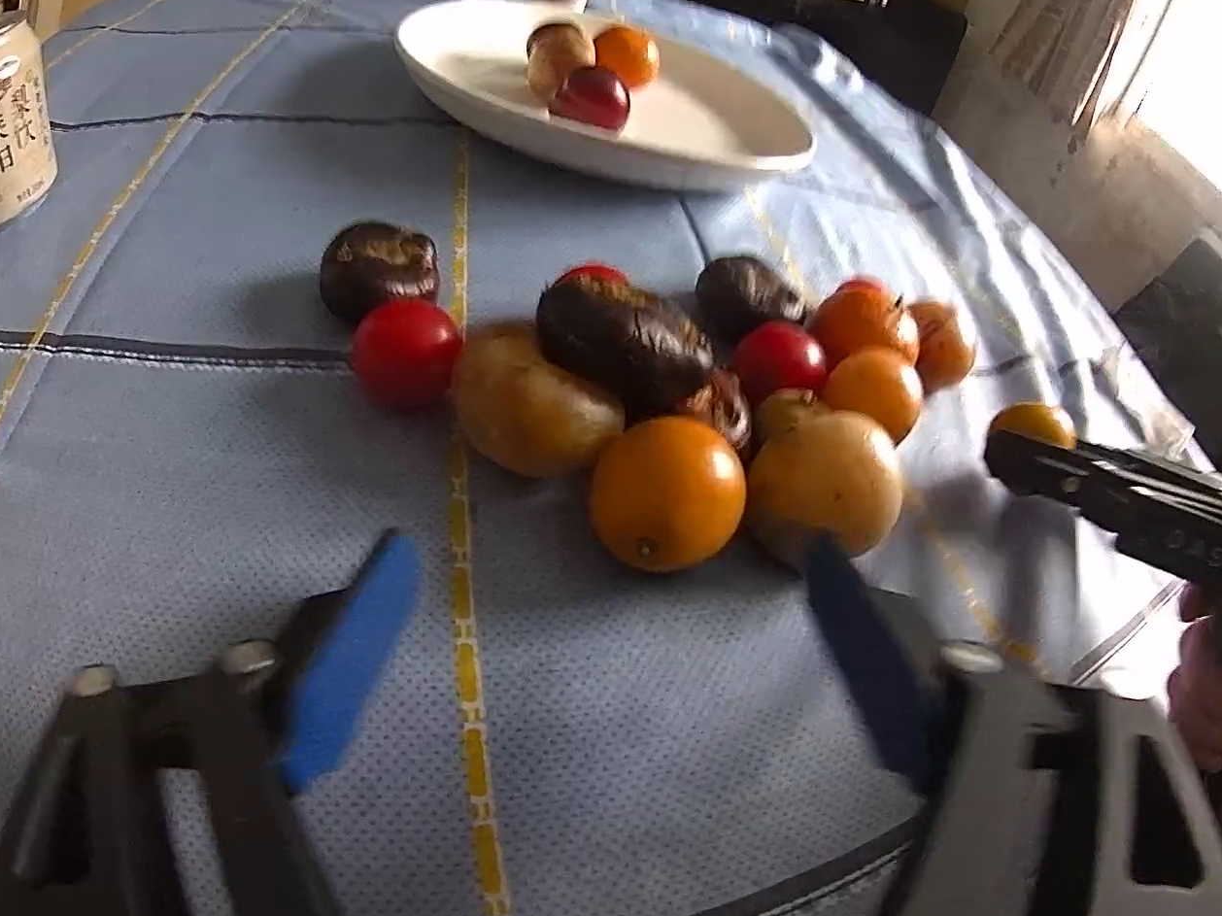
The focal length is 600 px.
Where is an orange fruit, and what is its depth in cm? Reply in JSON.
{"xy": [667, 487], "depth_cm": 13.2}
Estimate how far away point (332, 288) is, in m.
0.171
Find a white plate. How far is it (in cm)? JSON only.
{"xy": [705, 126], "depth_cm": 36.6}
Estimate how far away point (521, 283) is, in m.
0.217
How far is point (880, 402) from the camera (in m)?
0.177
